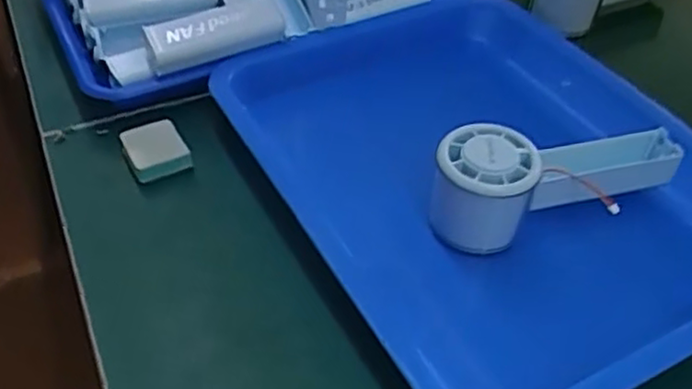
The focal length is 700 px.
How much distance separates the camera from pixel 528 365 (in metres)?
0.43

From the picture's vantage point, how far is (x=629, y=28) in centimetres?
70.0

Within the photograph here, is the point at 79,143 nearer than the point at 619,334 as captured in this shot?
No

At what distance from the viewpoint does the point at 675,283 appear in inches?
16.40

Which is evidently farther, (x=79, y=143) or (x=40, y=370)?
(x=40, y=370)

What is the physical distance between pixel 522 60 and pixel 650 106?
11.4cm

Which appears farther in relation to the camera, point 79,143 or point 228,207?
point 79,143

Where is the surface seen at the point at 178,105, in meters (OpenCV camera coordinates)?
(-0.128, -0.069, 0.529)

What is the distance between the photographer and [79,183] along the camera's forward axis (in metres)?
0.49

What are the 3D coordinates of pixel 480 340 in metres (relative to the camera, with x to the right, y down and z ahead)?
(0.084, 0.091, 0.443)

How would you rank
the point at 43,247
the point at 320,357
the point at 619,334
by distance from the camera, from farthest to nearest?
1. the point at 43,247
2. the point at 619,334
3. the point at 320,357

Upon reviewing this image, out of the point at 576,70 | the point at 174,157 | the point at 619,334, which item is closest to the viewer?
the point at 619,334

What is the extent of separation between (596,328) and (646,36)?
41.1 centimetres

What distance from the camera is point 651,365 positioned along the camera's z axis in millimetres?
345

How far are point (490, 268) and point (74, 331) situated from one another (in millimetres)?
590

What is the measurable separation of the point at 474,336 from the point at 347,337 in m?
0.11

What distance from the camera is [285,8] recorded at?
57.2cm

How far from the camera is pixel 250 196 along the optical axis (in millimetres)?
439

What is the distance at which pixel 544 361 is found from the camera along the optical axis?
426 mm

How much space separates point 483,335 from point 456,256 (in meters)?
0.05

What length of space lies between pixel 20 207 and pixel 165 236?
15.72 inches

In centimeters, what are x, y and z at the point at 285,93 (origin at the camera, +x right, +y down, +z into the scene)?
(-4.8, -8.1, 55.2)

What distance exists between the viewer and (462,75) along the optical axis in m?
0.57
